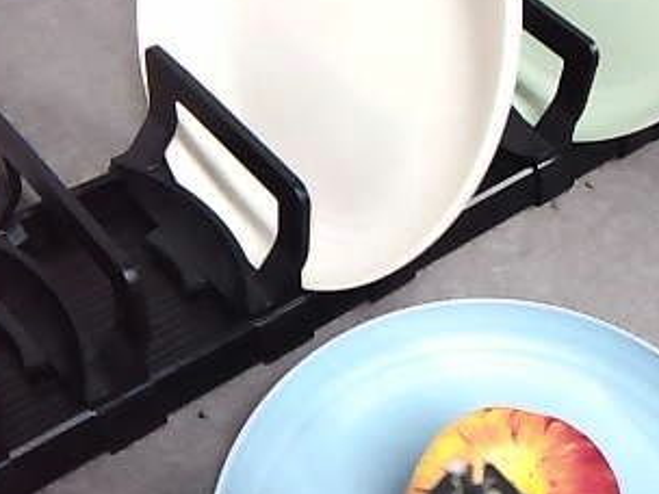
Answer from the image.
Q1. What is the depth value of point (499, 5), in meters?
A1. roughly 0.322 meters

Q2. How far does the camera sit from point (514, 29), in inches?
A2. roughly 12.5 inches

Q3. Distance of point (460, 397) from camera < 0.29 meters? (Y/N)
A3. N

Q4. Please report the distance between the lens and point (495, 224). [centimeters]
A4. roughly 45.1 centimeters

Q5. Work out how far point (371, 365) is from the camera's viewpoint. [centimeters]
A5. roughly 38.5 centimeters

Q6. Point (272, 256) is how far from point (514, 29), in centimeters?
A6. roughly 13.5 centimeters

